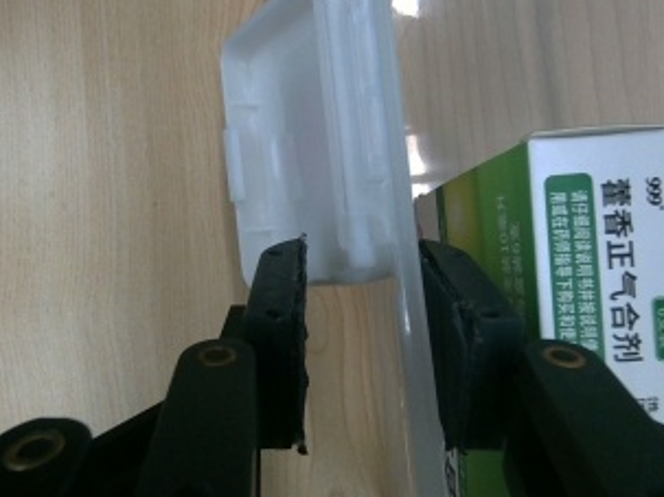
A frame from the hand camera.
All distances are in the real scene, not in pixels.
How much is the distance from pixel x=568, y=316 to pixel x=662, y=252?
0.021 m
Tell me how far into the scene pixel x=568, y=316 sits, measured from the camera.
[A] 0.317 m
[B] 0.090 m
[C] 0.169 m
B
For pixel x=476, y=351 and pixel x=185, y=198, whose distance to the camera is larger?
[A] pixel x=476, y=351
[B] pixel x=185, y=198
B
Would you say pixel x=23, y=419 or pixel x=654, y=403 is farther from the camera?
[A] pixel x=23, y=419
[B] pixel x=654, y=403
A
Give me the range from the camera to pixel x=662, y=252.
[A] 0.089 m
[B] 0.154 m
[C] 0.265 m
A
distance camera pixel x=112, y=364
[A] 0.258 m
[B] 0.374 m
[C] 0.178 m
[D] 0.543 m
C
